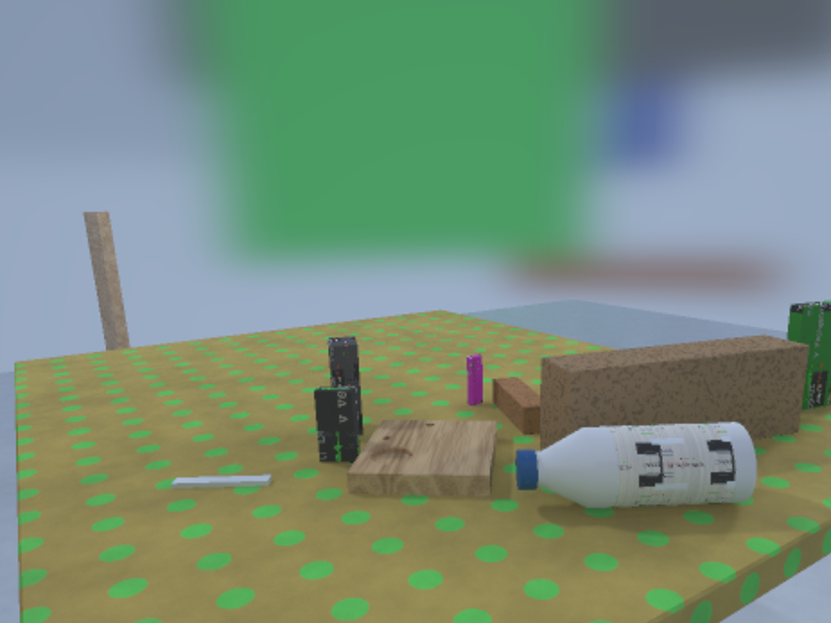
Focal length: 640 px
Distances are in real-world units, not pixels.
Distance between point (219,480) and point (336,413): 11 centimetres
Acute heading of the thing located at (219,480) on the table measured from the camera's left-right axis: 3 degrees
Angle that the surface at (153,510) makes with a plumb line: 90 degrees
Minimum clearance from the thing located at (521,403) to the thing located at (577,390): 4 centimetres
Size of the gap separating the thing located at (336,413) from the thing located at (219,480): 5 centimetres
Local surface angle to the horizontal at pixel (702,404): 90 degrees
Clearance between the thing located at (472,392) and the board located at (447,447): 10 centimetres
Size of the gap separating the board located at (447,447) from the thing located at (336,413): 1 centimetre
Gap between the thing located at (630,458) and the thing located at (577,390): 3 centimetres
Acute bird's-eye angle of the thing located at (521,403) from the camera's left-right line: 81 degrees
